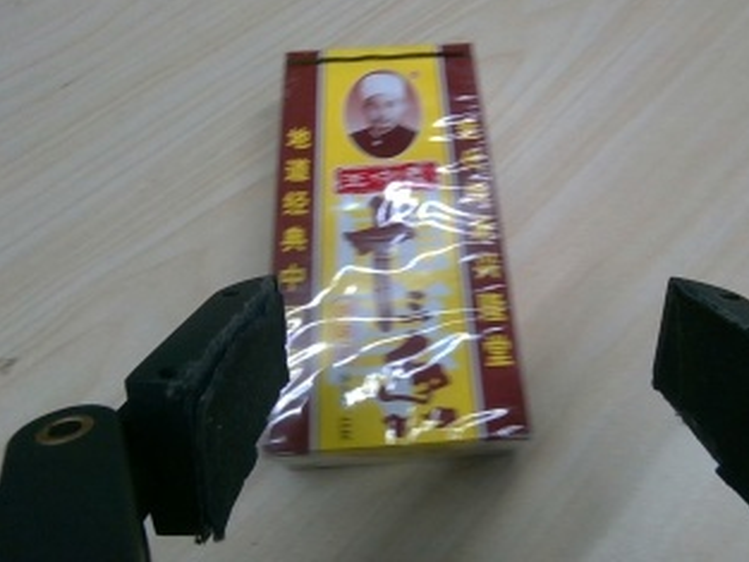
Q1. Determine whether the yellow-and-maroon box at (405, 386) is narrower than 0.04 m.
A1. nope

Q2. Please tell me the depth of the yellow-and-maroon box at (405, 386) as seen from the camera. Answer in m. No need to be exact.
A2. 0.12

